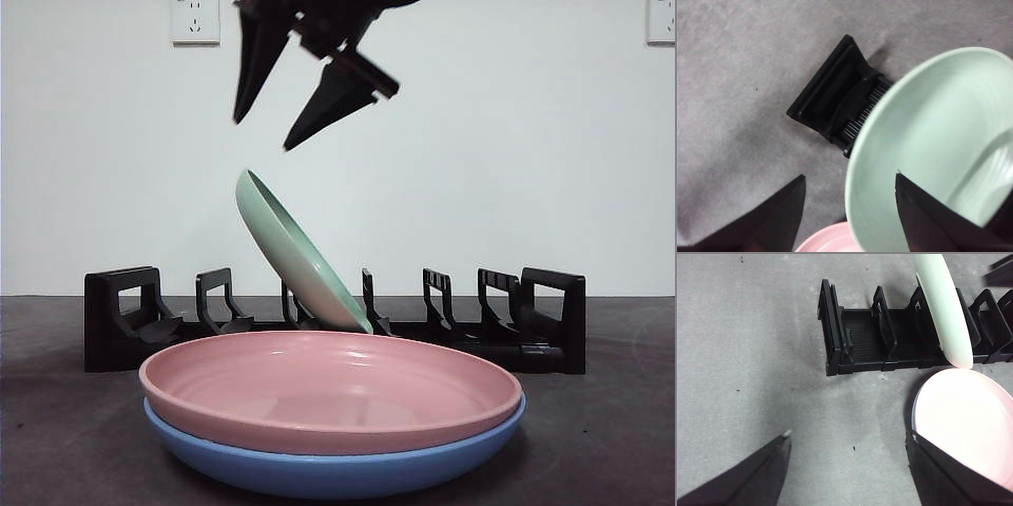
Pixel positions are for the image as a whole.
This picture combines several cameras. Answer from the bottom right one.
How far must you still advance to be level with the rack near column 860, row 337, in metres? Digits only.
0.301
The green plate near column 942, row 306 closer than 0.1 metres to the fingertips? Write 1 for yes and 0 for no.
0
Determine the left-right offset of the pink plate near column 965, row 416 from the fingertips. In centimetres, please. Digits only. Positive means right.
+19.0
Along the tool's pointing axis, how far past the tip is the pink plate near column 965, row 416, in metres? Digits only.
0.241
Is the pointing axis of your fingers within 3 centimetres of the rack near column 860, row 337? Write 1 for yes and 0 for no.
1
